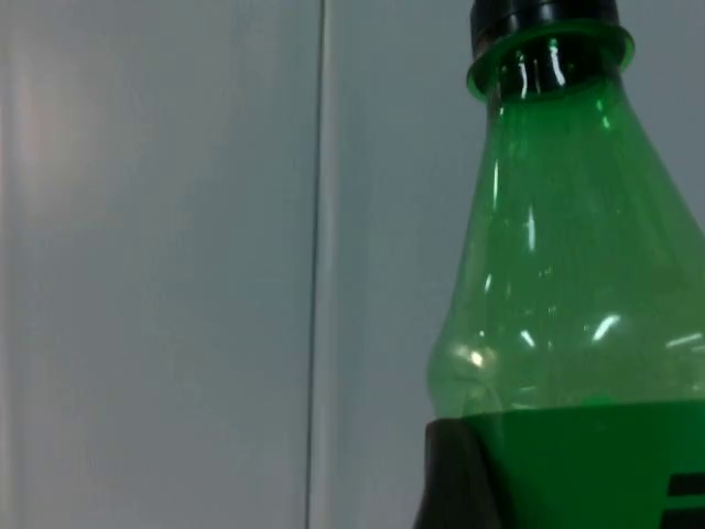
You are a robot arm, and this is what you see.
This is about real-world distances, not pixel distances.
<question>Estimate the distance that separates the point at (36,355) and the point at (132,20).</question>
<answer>About 11.4 inches.</answer>
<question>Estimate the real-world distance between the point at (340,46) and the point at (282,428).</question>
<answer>About 11.6 inches.</answer>
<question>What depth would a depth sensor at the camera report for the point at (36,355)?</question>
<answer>About 23.0 inches.</answer>
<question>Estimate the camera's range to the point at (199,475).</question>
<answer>About 22.1 inches.</answer>
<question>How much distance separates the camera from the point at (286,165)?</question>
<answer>About 20.0 inches.</answer>
